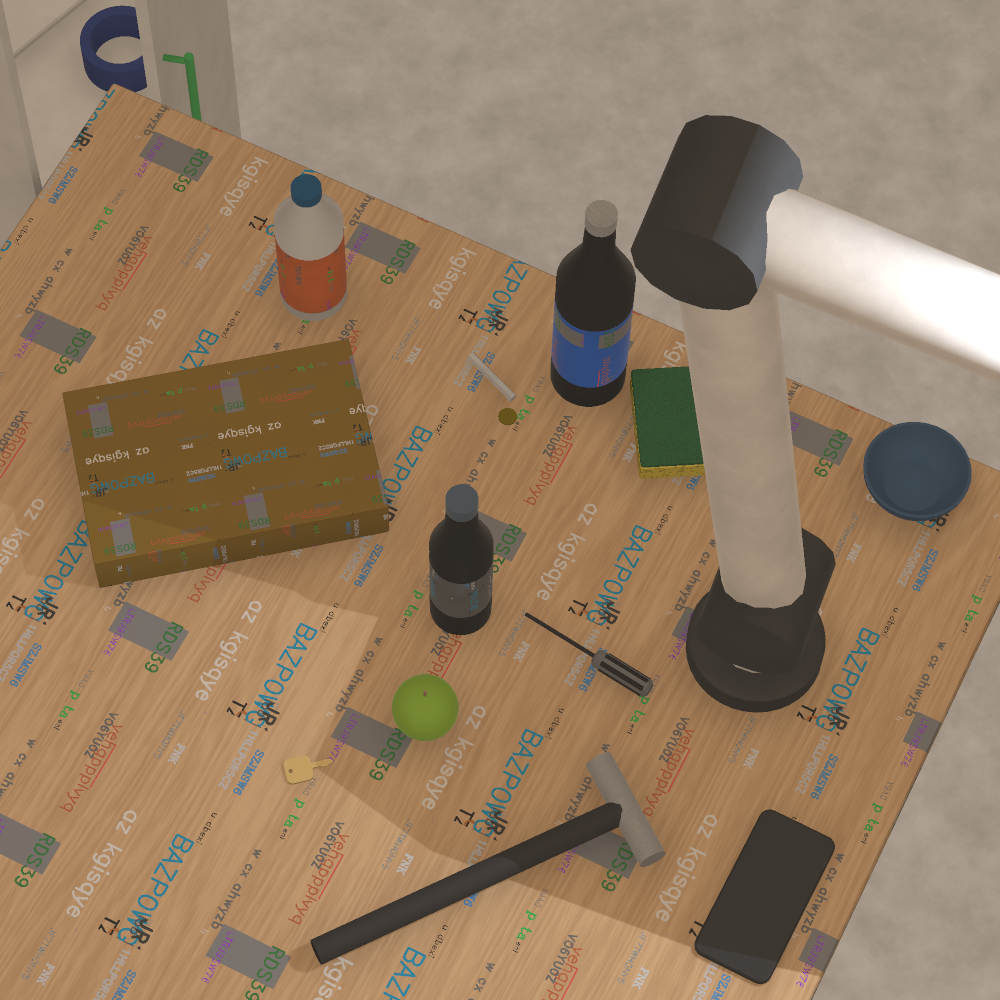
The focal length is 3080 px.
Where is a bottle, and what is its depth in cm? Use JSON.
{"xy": [593, 313], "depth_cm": 291.5}
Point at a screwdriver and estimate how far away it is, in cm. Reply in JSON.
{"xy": [609, 665], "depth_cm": 293.2}
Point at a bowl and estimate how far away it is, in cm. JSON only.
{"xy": [917, 471], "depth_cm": 304.8}
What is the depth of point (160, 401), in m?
3.011
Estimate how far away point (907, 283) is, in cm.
229.5
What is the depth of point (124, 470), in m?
2.976
